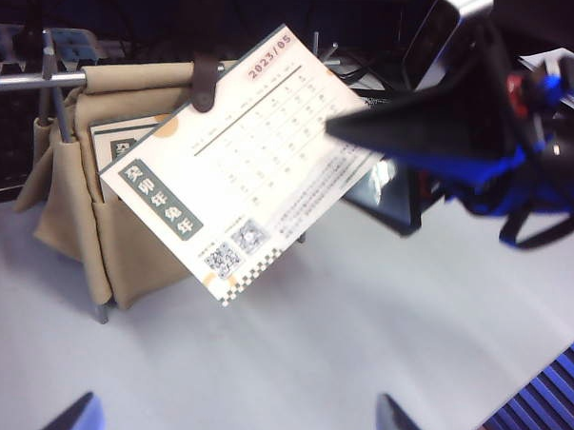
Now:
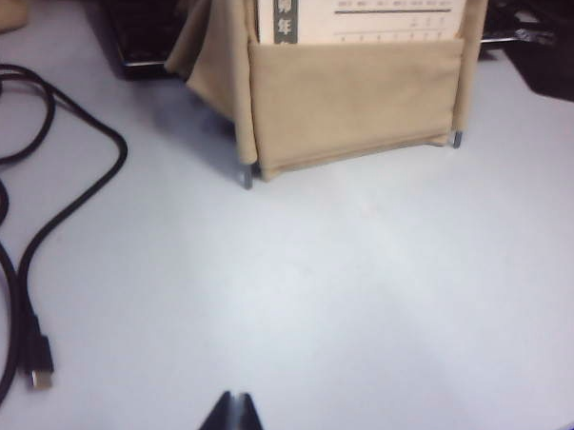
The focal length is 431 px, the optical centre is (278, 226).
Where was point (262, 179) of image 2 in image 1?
[118, 309]
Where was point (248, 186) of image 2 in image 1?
[104, 320]
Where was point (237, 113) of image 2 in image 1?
[86, 263]
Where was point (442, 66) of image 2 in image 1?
hidden
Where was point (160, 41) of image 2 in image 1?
[3, 166]
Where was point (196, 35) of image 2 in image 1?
[39, 186]
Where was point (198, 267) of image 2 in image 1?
hidden
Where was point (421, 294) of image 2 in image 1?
[264, 410]
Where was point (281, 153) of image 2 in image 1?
[135, 286]
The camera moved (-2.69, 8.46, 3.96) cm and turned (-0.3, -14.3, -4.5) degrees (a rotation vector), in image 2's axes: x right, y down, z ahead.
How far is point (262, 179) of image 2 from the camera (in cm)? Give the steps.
In image 1: (118, 309)
Lens distortion: small
With the camera's turn undone = (118, 309) rotated by (0.3, 14.3, 4.5) degrees = (227, 294)
Parallax in y = 294 - 179 = 115 px
Pixels from centre = 294 - 226 = 68 px
Depth = (focal length · move down - pixels from centre · move ahead) / parallax = (431 · 8.46 - 68 · 3.96) / 115 = (3646.26 - 269.28) / 115 = 3376.98 / 115 = 29.4 cm
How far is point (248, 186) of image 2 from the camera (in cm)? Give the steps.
In image 1: (104, 320)
Lens distortion: small
With the camera's turn undone = (104, 320) rotated by (0.3, 14.3, 4.5) degrees = (214, 303)
Parallax in y = 303 - 186 = 117 px
Pixels from centre = 303 - 226 = 77 px
Depth = (focal length · move down - pixels from centre · move ahead) / parallax = (431 · 8.46 - 77 · 3.96) / 117 = (3646.26 - 304.92) / 117 = 3341.34 / 117 = 28.6 cm
